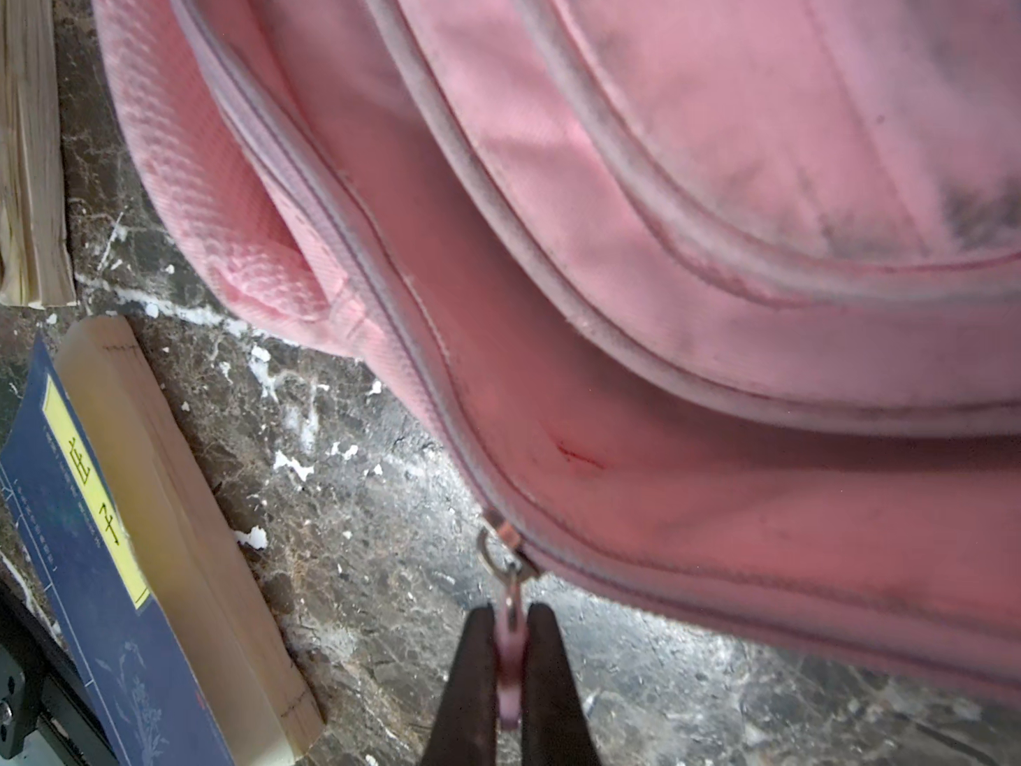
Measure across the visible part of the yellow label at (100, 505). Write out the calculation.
Physical span ≈ 9.3 cm
Opposite edges: (46, 391), (145, 600)
Span in the image = sqrt((145 - 46)^2 + (600 - 391)^2) = 231 px
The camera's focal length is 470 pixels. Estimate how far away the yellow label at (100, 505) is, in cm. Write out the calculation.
Distance = focal length * physical span / span in the image = 470 * 9.3 / 231 = 18.9 cm
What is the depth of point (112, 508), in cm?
18.4
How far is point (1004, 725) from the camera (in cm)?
10.5
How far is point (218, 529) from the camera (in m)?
0.194
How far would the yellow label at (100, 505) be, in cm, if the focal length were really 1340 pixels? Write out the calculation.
Distance = focal length * physical span / span in the image = 1340 * 9.3 / 231 = 53.9 cm
